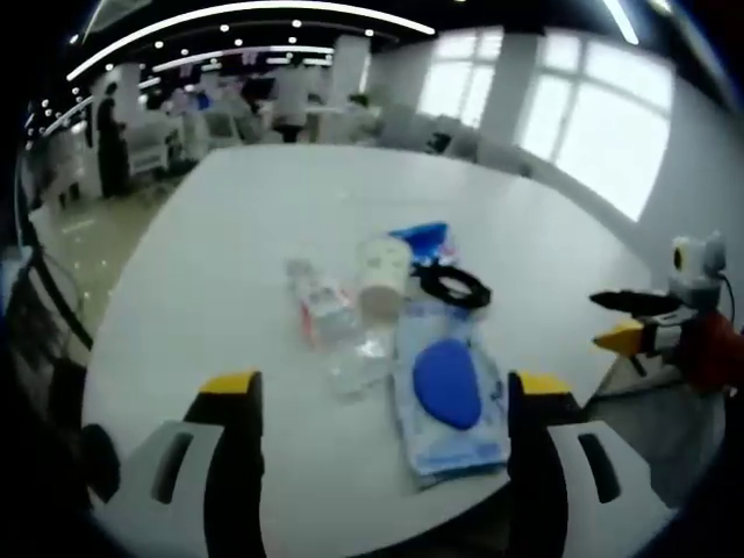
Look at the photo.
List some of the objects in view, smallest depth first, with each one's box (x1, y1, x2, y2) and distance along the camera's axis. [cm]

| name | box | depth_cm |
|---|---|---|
| blue white plastic packet | [393, 299, 510, 487] | 17.5 |
| blue oval object | [413, 338, 482, 430] | 24.4 |
| clear plastic bottle | [287, 259, 391, 394] | 25.3 |
| white paper cup | [358, 236, 413, 321] | 29.6 |
| black tape roll | [414, 264, 492, 310] | 35.8 |
| blue white plastic packet | [388, 222, 458, 266] | 41.9 |

